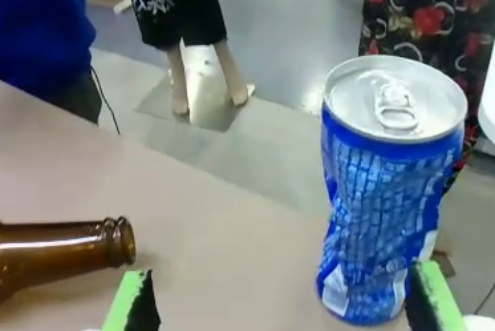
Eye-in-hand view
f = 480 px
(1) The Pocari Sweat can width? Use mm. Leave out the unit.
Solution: 47
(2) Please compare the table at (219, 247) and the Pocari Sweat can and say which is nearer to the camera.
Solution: Pocari Sweat can
